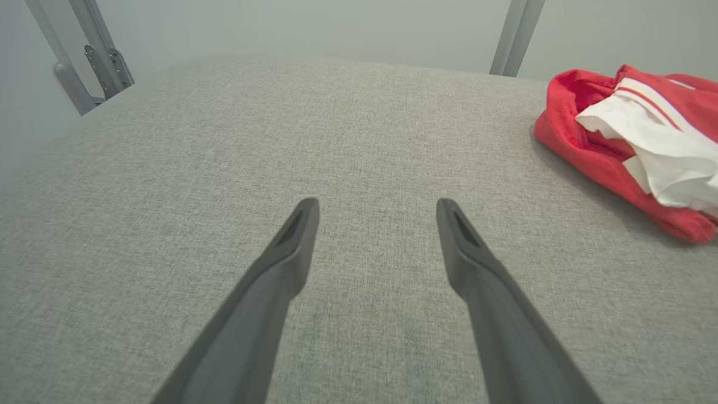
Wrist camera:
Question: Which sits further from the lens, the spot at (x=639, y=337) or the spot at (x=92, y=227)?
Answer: spot at (x=92, y=227)

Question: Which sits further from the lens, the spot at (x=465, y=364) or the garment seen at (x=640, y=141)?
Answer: garment seen at (x=640, y=141)

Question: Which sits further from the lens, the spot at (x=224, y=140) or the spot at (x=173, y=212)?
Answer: spot at (x=224, y=140)

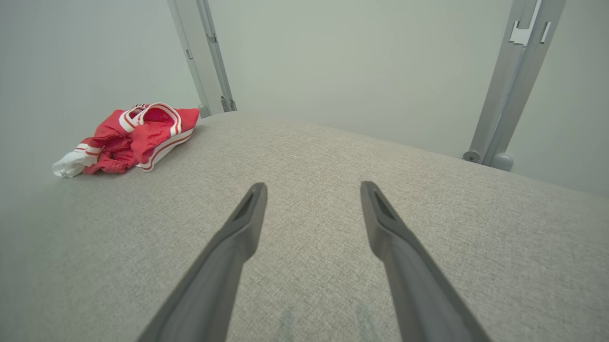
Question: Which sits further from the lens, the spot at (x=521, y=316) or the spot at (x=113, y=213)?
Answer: spot at (x=113, y=213)

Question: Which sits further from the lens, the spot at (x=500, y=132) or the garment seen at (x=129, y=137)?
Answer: spot at (x=500, y=132)

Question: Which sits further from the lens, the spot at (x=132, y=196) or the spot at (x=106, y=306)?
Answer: spot at (x=132, y=196)

